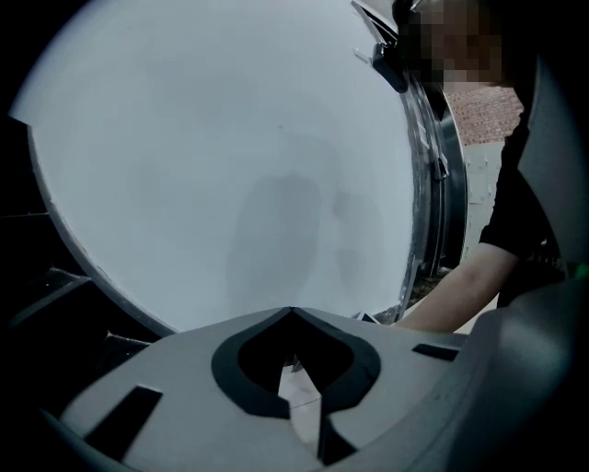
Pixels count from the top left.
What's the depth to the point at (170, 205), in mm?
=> About 232 mm.
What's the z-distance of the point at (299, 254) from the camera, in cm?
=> About 34.7 cm.
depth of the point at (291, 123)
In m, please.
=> About 0.303 m.
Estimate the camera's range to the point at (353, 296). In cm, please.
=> About 43.2 cm.
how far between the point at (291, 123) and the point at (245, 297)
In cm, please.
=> About 44.9 cm.
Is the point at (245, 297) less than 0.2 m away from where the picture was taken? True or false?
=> False.
